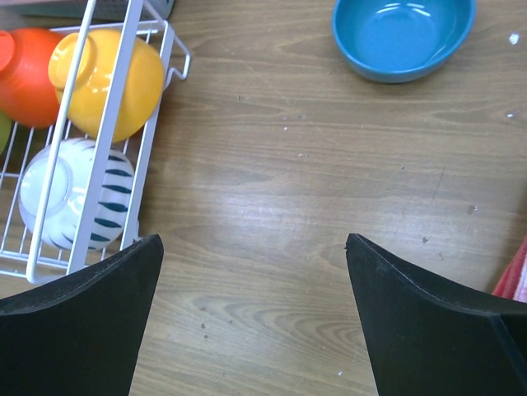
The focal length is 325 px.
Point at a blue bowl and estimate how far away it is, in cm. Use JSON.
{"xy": [404, 36], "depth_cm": 31.1}
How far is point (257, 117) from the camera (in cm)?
34.5
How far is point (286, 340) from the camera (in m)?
0.299
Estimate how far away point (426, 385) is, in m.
0.077
